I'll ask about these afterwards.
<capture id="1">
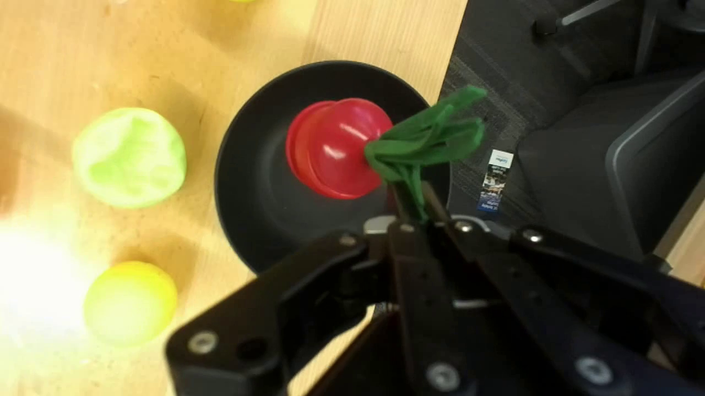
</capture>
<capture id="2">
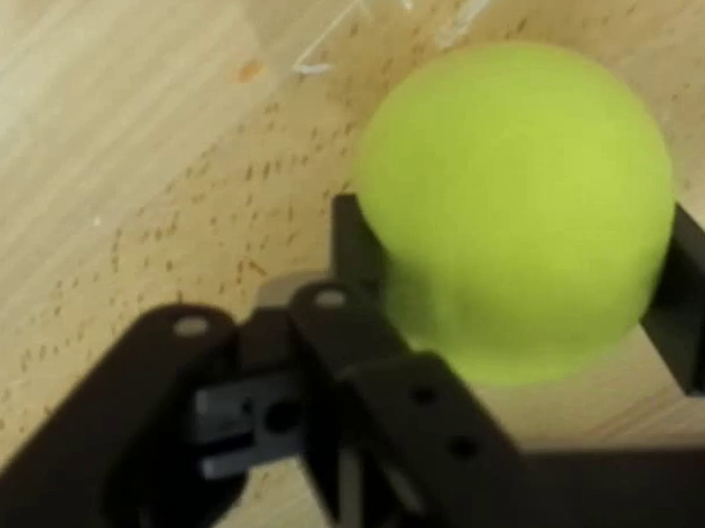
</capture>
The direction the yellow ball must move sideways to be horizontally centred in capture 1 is right.
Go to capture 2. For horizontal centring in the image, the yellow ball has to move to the left.
